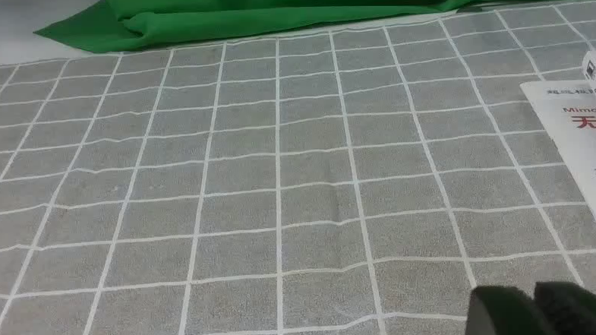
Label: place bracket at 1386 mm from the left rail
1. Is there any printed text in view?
Yes, at the right edge.
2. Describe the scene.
A grey cloth with a white grid pattern covers most of the view, with green fabric along the top edge. At the right is part of a white item with red and dark printing. Dark gripper parts show at the bottom right.
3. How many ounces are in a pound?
16 ounces
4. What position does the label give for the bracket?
The label gives 1386 mm from the left rail.
5. How far into the scene is the cloth @ (x=158, y=222), counting from the camera, in cm? Reply in plain English.
Measured from the camera, the cloth @ (x=158, y=222) is 40.5 centimeters away.
6. Report the depth value at point (x=17, y=45). (in cm) Reply in plain English.
The distance between the lens and point (x=17, y=45) is 67.7 centimeters.
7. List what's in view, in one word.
Fabrics
8. Of point (x=159, y=184) and point (x=88, y=112), which has the smaller depth? Reply in plain English.
In the comparison between point (x=159, y=184) and point (x=88, y=112), the closer to the camera is point (x=159, y=184).
